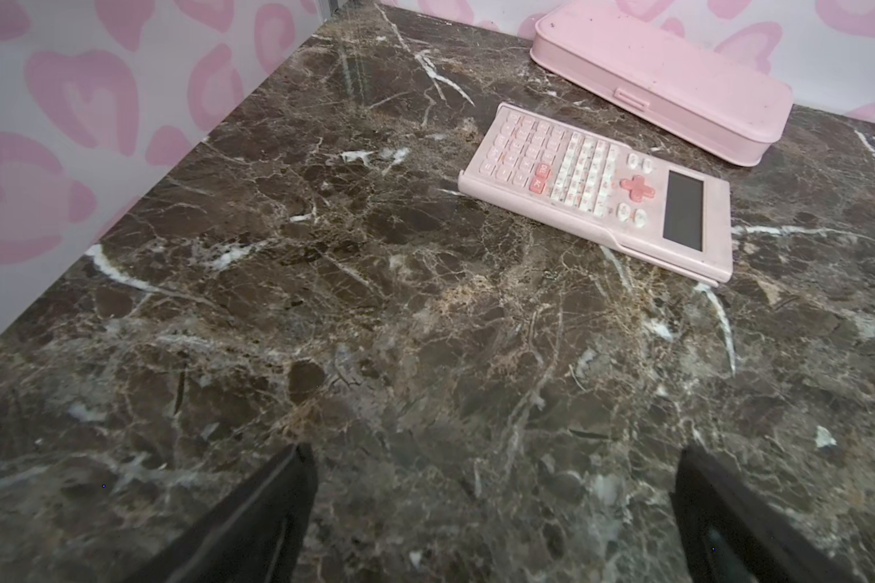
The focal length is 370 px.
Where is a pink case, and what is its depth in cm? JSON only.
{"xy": [687, 89], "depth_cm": 27.7}
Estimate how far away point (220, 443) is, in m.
0.147
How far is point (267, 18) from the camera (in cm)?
32.2
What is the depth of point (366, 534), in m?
0.136
